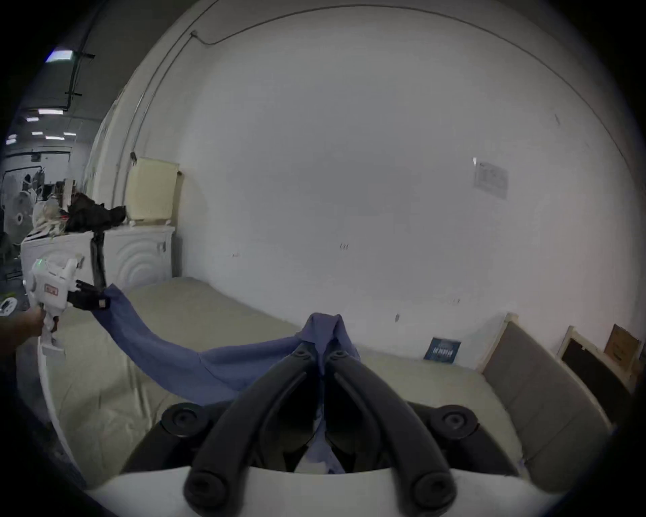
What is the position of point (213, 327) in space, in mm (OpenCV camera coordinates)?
(-508, 317, 754)

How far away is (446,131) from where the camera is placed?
26.82 inches

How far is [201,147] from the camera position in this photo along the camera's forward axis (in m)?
1.107

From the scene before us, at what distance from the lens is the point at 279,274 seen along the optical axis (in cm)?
101.7

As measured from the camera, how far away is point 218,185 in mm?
1082

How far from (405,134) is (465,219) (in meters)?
0.496

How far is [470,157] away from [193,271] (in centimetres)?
190.5

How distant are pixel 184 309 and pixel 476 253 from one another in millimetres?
1479

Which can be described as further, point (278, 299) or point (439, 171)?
point (278, 299)

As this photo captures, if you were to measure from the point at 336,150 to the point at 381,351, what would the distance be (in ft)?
3.411

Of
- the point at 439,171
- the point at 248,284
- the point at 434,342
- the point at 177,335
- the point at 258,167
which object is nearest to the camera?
the point at 177,335

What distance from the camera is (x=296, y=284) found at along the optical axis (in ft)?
3.261

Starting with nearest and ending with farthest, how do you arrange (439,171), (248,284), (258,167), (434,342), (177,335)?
1. (177,335)
2. (439,171)
3. (434,342)
4. (258,167)
5. (248,284)

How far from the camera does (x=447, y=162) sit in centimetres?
71.1

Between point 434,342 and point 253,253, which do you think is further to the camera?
point 253,253

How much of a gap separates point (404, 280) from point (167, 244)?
156.4 cm

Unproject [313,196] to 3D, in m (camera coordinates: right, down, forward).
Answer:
(-0.050, -0.307, 0.913)

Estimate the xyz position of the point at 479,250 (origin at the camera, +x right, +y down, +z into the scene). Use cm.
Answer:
(74.9, -4.1, 71.6)

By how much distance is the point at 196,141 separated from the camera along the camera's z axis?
1.119m

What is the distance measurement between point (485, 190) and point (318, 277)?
962 millimetres

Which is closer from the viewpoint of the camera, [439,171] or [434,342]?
[439,171]

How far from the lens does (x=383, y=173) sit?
31.76 inches

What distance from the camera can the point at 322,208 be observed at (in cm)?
90.7
